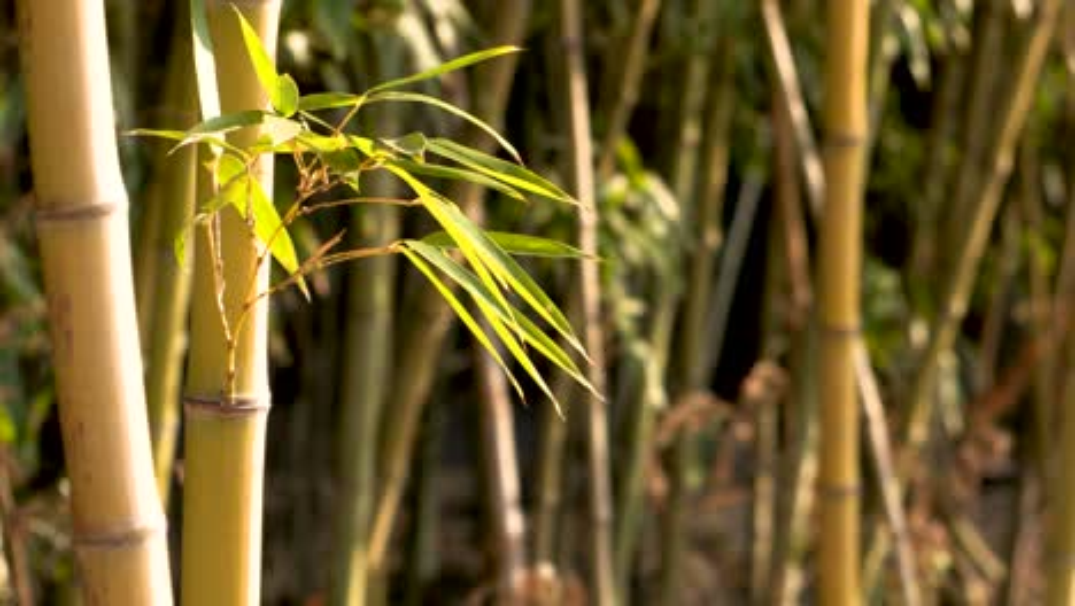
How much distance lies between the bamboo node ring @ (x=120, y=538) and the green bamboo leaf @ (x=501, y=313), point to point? 21 cm
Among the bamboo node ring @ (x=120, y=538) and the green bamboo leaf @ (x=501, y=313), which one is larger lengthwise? the green bamboo leaf
